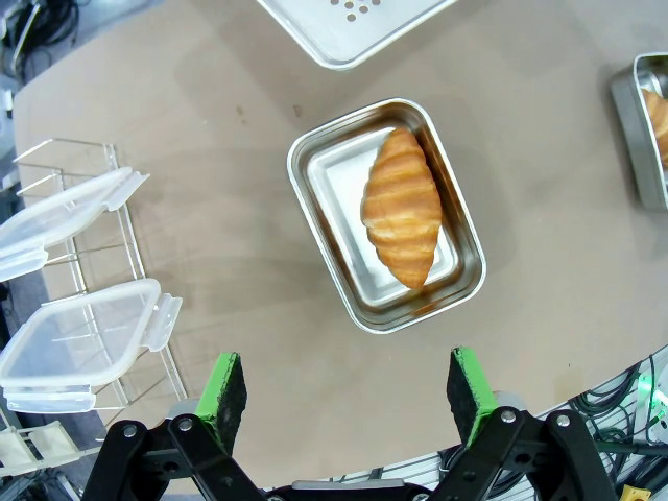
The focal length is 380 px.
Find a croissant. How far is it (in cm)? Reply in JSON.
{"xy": [402, 203], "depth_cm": 31.7}
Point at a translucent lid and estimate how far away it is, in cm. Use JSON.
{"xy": [61, 354], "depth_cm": 26.8}
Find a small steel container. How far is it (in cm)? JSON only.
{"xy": [643, 159], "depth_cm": 30.4}
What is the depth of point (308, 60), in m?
0.344
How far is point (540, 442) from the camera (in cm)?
8.2
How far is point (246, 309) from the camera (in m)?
0.379
